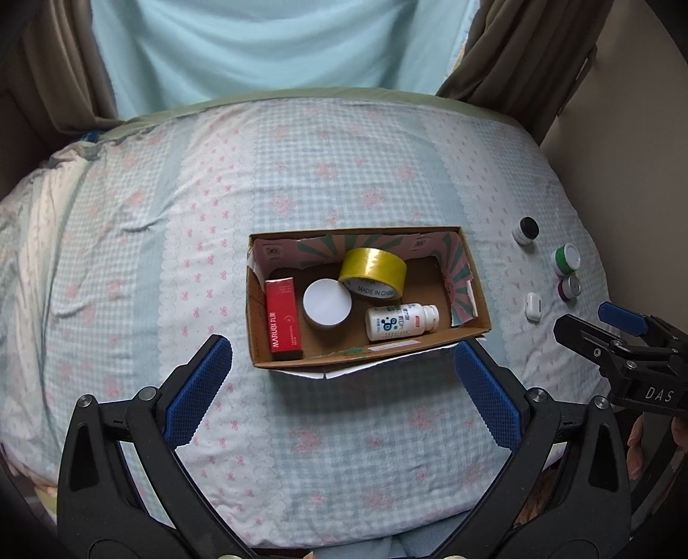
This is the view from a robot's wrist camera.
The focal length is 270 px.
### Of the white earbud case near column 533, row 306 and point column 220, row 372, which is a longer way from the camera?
white earbud case near column 533, row 306

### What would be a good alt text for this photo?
An open gripper faces a cardboard box of small items on a patterned bedspread, with a few little containers off to the right.

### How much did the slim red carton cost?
Can't tell from the photo

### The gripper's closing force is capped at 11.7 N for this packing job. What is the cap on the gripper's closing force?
11.7 N

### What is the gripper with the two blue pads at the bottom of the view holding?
Nothing

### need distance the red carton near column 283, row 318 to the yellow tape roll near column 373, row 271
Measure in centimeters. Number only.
13.7

